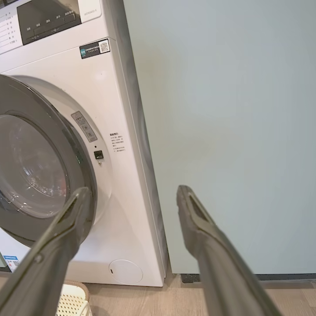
> Which lies at the greater depth: the washing machine near (122, 211) or the spot at (253, 74)?
the washing machine near (122, 211)
> Which is nearer in depth, the spot at (104, 272) or the spot at (238, 103)?
the spot at (238, 103)
> What's the distance to the spot at (78, 97) from the camera position?
473 mm
> How far off is the spot at (288, 88) from whoever took this picture?
450 mm
> Distance of the spot at (225, 63) from camera < 300 mm?
no
